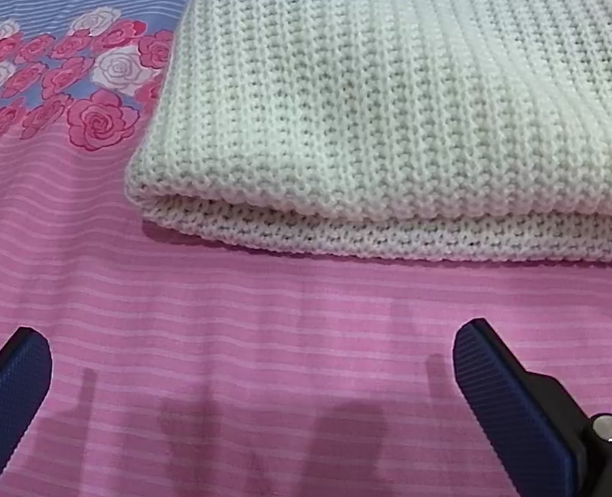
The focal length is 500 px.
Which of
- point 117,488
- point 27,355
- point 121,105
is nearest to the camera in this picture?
point 27,355

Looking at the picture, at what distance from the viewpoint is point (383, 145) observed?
0.145 metres

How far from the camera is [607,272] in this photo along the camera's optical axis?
15.5 cm

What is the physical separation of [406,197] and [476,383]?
0.061 m

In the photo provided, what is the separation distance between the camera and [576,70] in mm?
144

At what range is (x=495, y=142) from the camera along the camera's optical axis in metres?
0.136

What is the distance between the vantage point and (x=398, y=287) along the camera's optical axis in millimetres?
159

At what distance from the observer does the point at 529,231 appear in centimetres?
14.9

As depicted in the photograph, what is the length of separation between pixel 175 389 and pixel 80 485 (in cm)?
4.0

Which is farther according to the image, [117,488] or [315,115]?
[315,115]

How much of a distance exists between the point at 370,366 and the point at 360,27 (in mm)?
103

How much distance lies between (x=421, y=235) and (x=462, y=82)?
0.160 feet

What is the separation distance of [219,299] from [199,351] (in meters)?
0.020

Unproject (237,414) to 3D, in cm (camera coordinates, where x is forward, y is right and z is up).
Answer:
(13.3, -1.8, -4.7)

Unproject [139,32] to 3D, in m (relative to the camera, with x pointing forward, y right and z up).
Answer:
(0.263, -0.097, 0.126)

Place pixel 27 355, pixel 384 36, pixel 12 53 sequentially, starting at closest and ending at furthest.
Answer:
1. pixel 27 355
2. pixel 384 36
3. pixel 12 53

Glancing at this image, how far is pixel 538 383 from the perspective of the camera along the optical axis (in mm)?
88

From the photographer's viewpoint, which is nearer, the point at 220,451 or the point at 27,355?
the point at 27,355

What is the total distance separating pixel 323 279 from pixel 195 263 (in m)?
0.044

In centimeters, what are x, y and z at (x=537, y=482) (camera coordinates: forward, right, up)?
(7.6, 4.2, -4.3)

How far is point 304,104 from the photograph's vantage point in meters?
0.151

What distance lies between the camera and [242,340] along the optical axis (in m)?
0.148

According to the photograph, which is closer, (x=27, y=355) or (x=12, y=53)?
(x=27, y=355)
